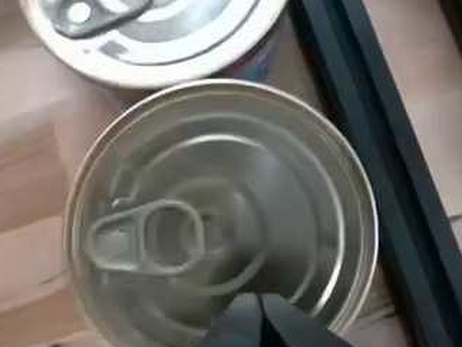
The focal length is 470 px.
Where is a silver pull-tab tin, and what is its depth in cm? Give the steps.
Pixel: (218, 224)
Edges: (68, 263), (366, 177)
Span in the image = √((366 − 68)² + (263 − 177)²) = 310 px
Actual span ≈ 8.4 cm
Depth = focal length × actual span ÷ span in the image = 470 × 8.4 ÷ 310 = 12.7 cm
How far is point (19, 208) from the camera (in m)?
0.18
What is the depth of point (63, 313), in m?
0.17
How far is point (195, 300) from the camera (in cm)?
12.6
